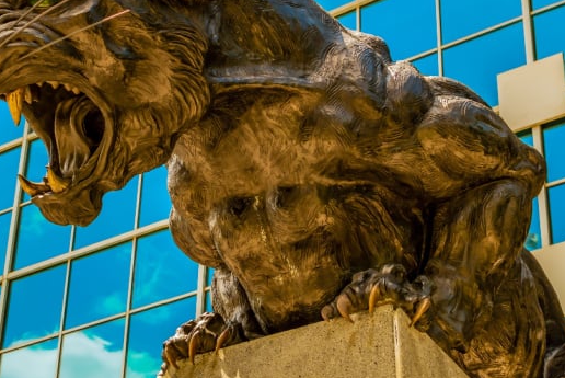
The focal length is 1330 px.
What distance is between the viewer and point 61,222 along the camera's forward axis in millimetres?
5305

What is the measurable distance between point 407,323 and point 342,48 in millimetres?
1238

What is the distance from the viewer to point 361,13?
49.3 feet

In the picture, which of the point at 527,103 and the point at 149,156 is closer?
the point at 149,156

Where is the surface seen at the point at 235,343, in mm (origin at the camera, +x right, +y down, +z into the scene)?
(-196, 652, 5613)

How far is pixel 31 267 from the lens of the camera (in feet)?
53.2

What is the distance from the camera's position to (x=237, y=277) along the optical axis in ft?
19.2

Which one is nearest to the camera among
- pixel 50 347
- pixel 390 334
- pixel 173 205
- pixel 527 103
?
pixel 390 334

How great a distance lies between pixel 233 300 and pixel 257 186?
67 centimetres

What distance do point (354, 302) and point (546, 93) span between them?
801 cm

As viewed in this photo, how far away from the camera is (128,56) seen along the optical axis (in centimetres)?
512

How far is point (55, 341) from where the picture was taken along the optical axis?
15.6 m

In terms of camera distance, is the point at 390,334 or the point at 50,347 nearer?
the point at 390,334

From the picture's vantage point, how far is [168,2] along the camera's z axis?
5.25 m

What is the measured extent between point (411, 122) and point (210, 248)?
3.49 feet

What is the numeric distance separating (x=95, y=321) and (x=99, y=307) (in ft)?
0.57

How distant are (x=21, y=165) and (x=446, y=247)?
39.0ft

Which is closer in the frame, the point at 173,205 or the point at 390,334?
the point at 390,334

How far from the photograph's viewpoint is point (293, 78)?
5.39 metres

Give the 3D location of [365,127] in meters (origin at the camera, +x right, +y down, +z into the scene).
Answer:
(0.34, -0.25, 5.44)

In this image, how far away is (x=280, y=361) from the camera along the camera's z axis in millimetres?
5120

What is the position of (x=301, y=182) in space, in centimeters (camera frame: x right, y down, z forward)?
(8, -3, 545)

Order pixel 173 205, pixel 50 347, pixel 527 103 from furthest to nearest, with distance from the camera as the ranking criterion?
pixel 50 347, pixel 527 103, pixel 173 205
